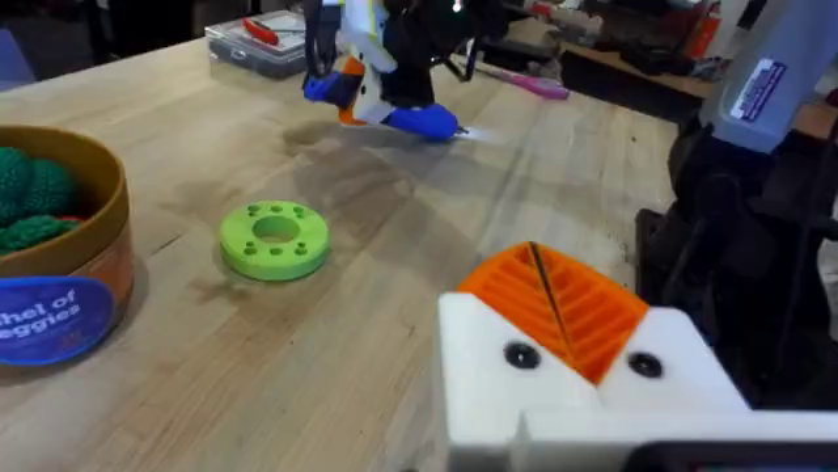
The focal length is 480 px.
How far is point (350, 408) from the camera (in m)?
0.304
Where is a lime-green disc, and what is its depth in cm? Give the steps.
Pixel: (275, 231)
Edges: (221, 240), (327, 240)
Apparent span = 327 - 221 = 106 px
Actual span: about 8.3 cm
Depth = focal length * actual span / apparent span = 480 * 8.3 / 106 = 37.6 cm
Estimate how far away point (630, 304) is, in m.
0.133
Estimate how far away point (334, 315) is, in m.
0.362
